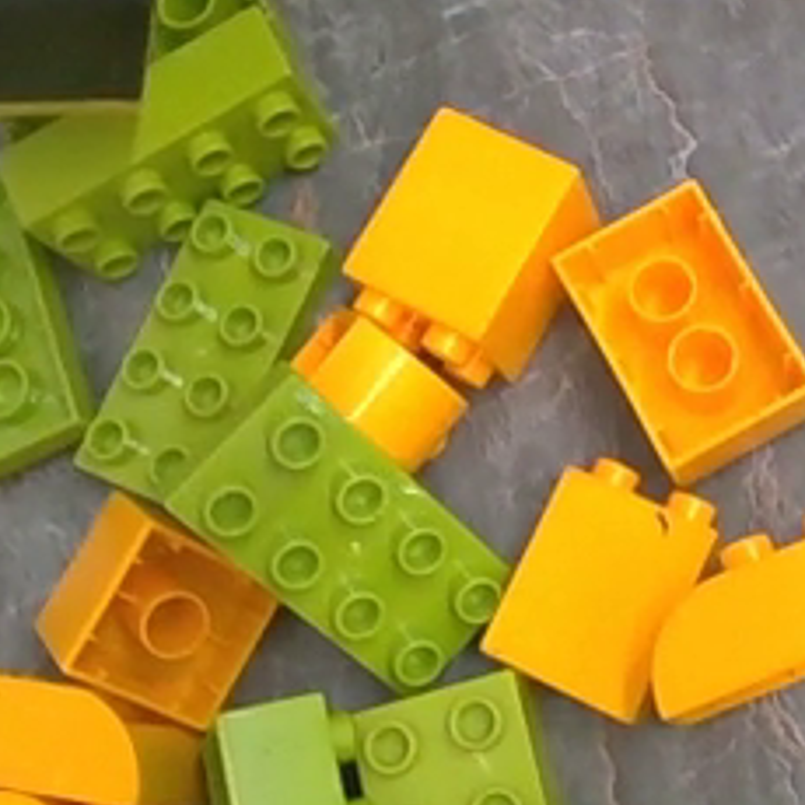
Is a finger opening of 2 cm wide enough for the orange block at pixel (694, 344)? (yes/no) No
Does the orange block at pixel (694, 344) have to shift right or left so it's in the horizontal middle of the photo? Left
